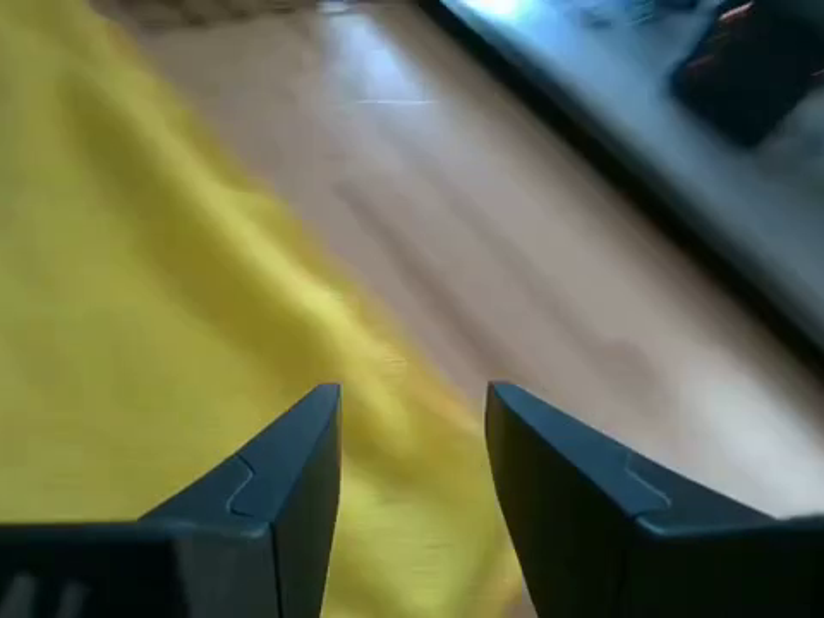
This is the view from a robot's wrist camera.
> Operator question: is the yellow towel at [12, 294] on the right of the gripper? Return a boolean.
false
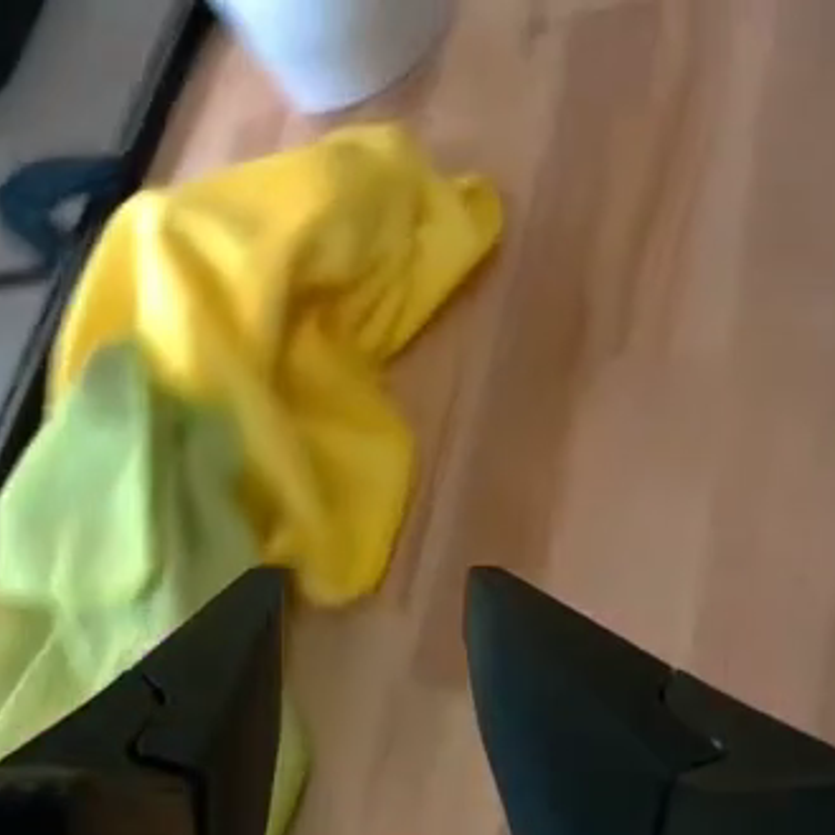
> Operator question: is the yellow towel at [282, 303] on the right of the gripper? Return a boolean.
false
